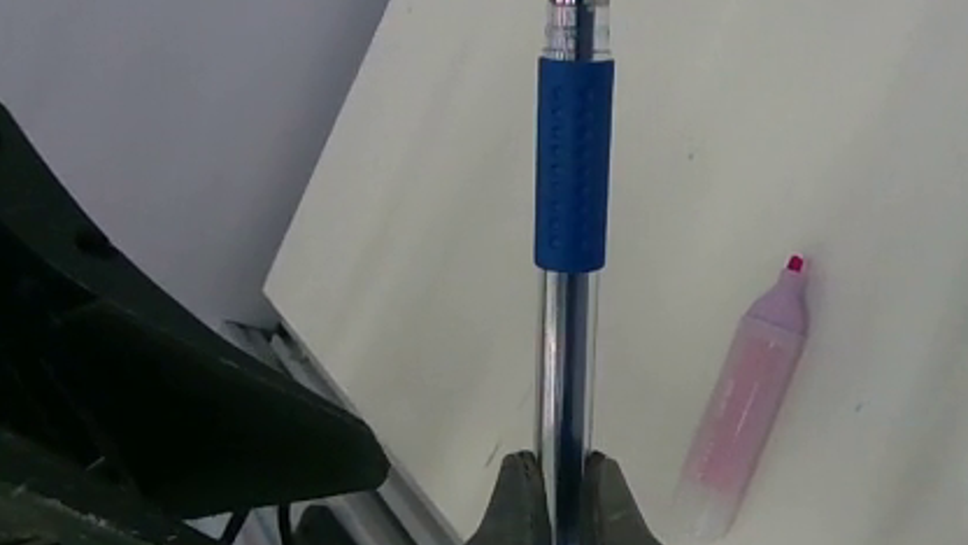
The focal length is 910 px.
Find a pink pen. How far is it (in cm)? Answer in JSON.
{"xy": [769, 341], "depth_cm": 31.1}
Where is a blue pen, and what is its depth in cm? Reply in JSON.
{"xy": [573, 154], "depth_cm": 12.5}
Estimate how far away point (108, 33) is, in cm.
52.5
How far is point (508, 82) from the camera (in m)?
0.47
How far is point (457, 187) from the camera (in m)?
0.48
